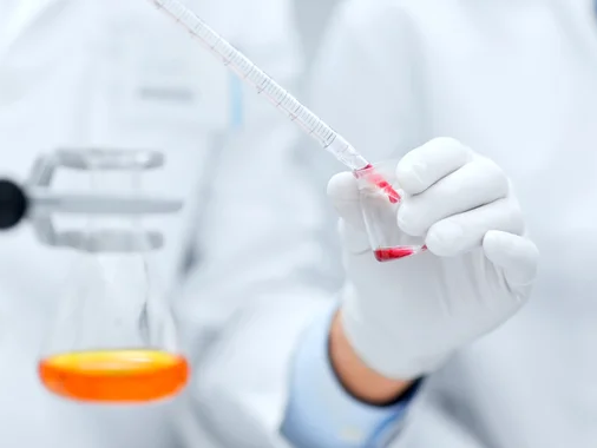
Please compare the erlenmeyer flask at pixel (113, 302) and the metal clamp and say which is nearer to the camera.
The metal clamp
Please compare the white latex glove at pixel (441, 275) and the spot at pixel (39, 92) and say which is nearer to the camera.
The white latex glove at pixel (441, 275)
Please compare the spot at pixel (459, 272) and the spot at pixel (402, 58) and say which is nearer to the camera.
The spot at pixel (459, 272)
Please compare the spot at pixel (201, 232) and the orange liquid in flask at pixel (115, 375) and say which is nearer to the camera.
The orange liquid in flask at pixel (115, 375)
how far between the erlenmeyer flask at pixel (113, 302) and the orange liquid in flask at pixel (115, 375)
0.059 meters
